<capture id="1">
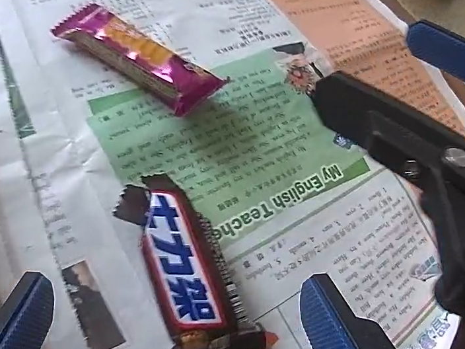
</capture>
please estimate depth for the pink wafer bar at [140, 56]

Approximately 7.1 in.

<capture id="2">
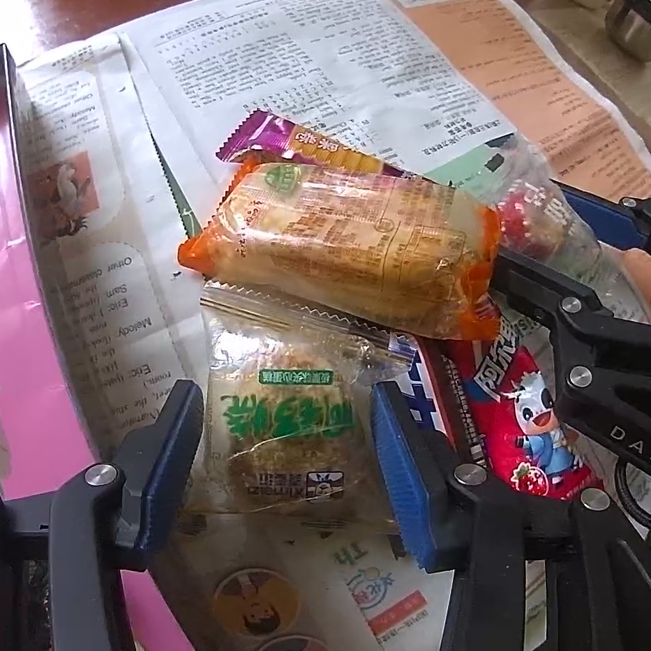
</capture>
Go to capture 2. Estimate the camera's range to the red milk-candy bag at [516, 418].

The red milk-candy bag at [516, 418] sits about 4.4 in away.

